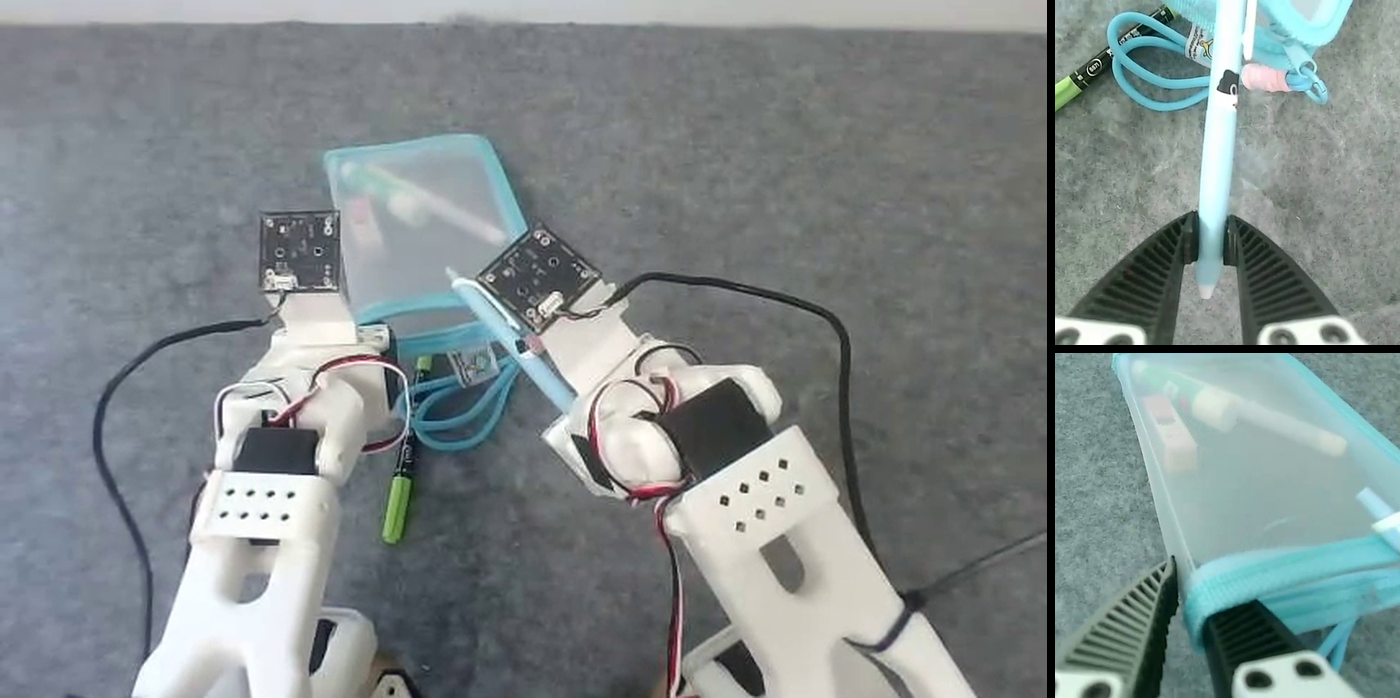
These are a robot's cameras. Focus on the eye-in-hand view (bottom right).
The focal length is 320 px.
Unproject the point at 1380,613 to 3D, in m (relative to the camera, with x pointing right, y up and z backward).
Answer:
(0.085, -0.049, -0.184)

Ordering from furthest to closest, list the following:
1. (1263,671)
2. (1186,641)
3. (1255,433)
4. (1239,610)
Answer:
1. (1255,433)
2. (1186,641)
3. (1239,610)
4. (1263,671)

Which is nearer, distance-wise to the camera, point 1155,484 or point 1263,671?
point 1263,671

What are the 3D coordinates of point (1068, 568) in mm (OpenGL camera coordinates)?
(-90, -25, -182)

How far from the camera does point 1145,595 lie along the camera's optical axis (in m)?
0.104

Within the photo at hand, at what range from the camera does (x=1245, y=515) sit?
0.190 metres

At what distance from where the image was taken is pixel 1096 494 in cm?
19.6

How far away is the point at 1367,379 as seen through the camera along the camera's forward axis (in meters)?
0.245

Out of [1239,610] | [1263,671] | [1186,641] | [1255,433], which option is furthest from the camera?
[1255,433]

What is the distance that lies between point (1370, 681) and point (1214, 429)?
0.565 ft

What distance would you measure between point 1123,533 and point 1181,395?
0.104 metres

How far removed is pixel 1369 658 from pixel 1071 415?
23.3 cm

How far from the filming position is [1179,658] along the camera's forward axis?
16.9 centimetres

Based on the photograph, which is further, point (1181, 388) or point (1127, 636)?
point (1181, 388)

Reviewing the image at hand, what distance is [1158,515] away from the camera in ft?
0.640

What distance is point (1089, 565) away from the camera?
7.17 inches

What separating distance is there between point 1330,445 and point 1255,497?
6.6cm

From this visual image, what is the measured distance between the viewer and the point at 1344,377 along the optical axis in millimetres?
246

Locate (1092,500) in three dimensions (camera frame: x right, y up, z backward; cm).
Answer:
(-8.2, 1.5, -19.5)

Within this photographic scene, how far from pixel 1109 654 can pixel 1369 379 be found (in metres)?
0.254

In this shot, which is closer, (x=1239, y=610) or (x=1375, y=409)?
(x=1239, y=610)

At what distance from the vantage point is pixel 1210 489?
19.4 centimetres

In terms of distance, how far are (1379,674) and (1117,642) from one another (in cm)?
14.9
